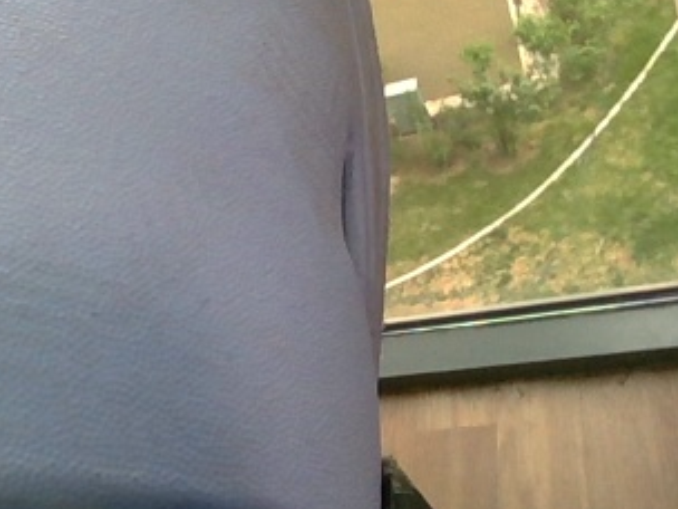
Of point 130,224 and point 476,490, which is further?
point 476,490

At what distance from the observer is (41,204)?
0.071m

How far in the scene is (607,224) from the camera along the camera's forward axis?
3.158 feet

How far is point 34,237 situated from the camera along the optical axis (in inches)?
2.74

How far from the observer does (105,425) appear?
0.220ft

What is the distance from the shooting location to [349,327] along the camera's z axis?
0.089m

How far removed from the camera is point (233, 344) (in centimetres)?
7.6

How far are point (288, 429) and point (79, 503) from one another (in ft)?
0.064

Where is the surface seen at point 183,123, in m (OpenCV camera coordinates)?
(-0.014, -0.012, 0.081)

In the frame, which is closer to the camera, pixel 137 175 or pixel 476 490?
pixel 137 175

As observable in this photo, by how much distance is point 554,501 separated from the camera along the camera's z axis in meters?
0.890

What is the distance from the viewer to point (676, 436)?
2.952ft

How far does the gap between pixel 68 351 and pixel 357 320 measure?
0.109 feet

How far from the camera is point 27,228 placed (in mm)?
70

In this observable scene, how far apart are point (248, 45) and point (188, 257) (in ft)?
0.081

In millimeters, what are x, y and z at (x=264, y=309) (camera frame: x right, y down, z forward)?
(-7, 5, 80)

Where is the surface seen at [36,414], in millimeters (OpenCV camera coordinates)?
(-23, 12, 65)
